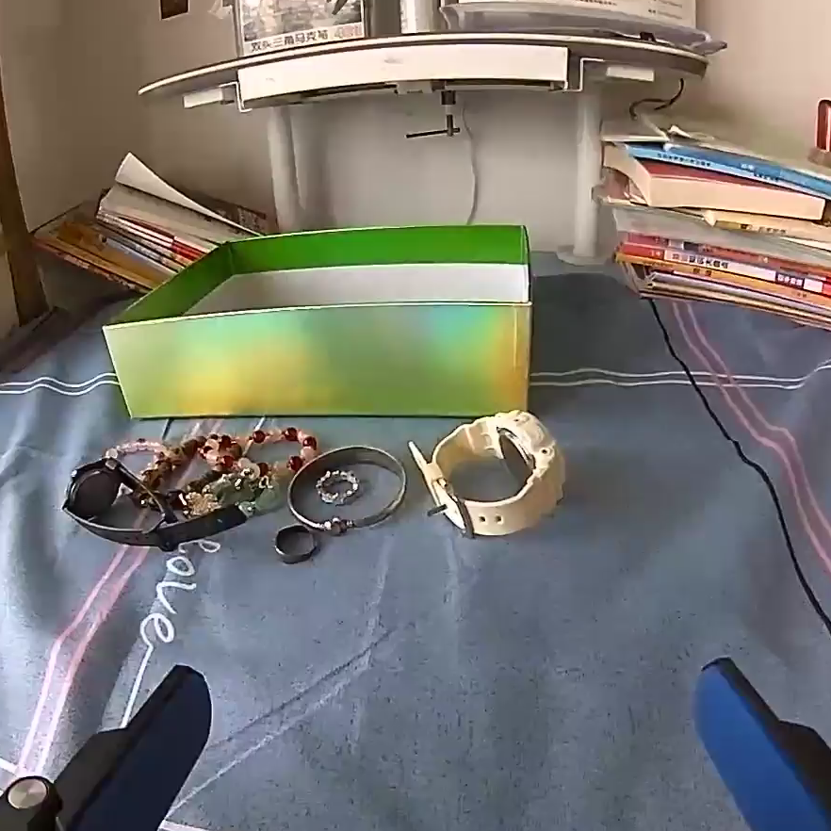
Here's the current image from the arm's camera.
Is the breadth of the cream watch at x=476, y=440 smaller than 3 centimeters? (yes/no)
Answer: No
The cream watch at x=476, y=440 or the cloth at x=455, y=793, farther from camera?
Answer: The cream watch
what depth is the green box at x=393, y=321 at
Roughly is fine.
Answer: 0.30 meters
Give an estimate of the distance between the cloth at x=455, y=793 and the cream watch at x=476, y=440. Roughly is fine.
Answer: 0.17 meters
